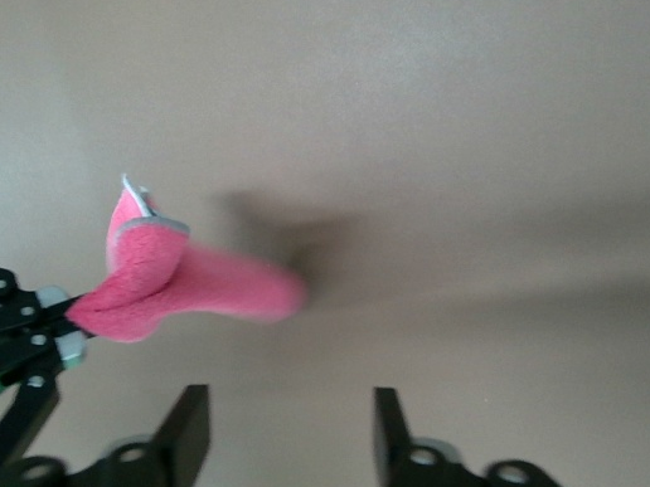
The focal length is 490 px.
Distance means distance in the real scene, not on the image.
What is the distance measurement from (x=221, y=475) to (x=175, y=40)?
472 mm

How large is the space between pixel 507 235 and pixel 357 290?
0.457 ft

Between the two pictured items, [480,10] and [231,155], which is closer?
[480,10]

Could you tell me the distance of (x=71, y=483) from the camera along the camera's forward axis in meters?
0.11

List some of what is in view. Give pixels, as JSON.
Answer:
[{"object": "towel", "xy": [190, 283]}]

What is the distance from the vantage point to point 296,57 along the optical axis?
414mm

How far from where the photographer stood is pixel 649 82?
0.34 metres

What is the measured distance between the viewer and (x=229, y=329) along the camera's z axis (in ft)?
1.66

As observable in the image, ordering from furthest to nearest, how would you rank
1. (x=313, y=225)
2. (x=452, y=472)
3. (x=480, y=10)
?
(x=313, y=225)
(x=480, y=10)
(x=452, y=472)

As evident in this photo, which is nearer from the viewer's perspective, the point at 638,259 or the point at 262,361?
the point at 638,259

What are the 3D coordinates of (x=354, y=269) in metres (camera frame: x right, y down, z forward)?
(0.027, 0.024, 0.446)

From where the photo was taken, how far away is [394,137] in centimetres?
40.4

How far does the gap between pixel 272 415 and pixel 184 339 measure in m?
0.13

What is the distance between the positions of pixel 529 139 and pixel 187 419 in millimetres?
331

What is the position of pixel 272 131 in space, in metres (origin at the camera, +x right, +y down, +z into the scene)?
(-0.047, -0.101, 0.438)

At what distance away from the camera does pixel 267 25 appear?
0.42m

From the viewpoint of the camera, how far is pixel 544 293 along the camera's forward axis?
39.9 cm

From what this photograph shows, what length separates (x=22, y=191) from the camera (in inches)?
22.16
